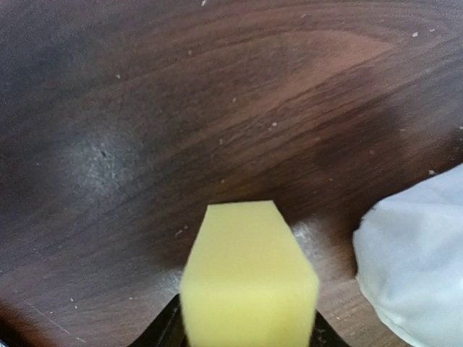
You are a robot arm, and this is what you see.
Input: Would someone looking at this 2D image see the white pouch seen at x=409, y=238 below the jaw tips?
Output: No.
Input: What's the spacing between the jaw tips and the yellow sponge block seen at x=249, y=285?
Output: 51 millimetres in a straight line.
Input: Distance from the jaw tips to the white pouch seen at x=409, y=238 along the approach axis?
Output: Approx. 8 millimetres.
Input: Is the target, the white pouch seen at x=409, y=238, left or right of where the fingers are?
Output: Right.
